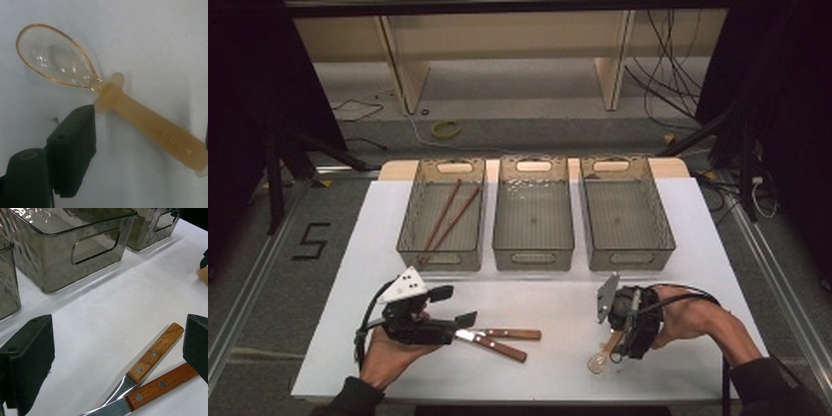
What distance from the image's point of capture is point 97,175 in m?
0.127

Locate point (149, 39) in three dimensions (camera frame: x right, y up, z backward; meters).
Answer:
(0.028, 0.040, -0.115)

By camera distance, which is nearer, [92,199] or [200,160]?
[200,160]

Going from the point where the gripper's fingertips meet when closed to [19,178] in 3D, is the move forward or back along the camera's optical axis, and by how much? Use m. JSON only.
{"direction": "back", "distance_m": 0.054}

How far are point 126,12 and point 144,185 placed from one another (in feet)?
0.368

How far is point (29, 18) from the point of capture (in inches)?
4.78

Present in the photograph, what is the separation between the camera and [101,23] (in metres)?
0.117

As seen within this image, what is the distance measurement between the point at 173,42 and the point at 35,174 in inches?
4.05

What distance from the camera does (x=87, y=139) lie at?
0.080 metres

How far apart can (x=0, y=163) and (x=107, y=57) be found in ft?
0.318

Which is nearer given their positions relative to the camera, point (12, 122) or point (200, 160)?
point (200, 160)

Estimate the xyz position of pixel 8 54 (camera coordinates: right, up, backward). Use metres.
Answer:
(-0.057, 0.030, -0.125)

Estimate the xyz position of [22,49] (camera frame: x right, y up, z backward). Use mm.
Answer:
(-48, 33, -124)

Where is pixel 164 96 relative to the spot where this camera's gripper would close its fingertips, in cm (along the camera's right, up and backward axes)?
(1.2, 1.1, -0.8)

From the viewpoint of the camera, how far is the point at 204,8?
0.357 ft

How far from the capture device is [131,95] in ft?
0.392

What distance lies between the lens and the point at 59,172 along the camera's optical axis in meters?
0.066

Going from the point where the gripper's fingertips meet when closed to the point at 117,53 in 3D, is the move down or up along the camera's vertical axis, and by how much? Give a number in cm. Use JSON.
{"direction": "up", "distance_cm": 3.8}

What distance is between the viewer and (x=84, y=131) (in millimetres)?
78

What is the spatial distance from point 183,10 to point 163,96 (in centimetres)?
5.5

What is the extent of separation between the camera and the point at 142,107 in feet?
0.375

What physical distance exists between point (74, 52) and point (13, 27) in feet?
0.128

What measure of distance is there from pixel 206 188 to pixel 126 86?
90 mm

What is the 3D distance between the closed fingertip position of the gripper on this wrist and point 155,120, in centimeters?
0.7
